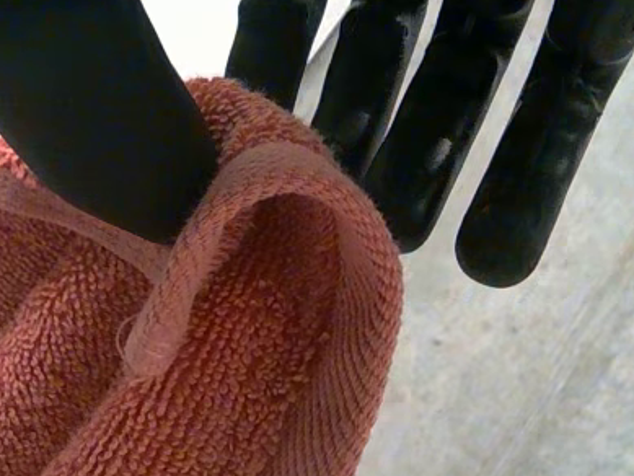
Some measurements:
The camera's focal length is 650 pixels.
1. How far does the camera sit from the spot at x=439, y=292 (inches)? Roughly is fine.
31 inches.
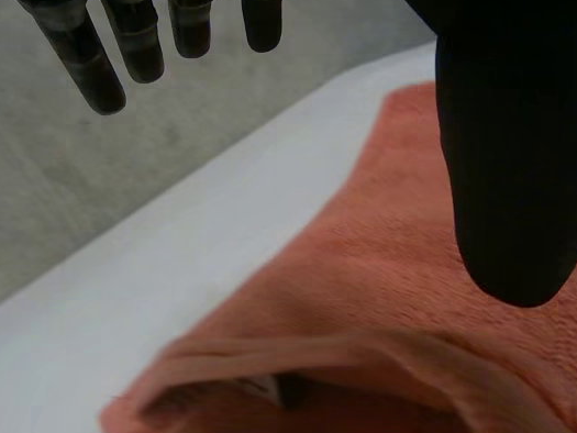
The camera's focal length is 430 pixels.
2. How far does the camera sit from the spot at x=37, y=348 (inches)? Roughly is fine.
15 inches.
